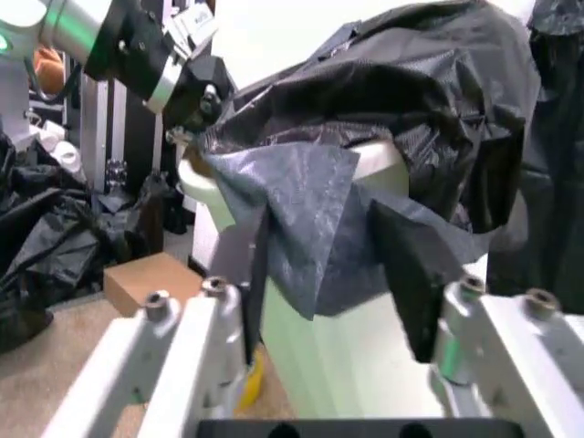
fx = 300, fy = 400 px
the spot at column 324, row 109 depth: 17.4 centimeters.
the spot at column 117, row 142 camera range: 113.4 centimeters.
depth at the spot at column 88, row 52: 23.1 centimeters.
further back: the spot at column 332, row 76 or the spot at column 25, row 18: The spot at column 25, row 18.
foreground pick, the spot at column 267, row 390 vs the spot at column 100, row 169: The spot at column 267, row 390.
est. distance the spot at column 324, row 109 to the spot at column 332, row 76: 1.5 centimeters.
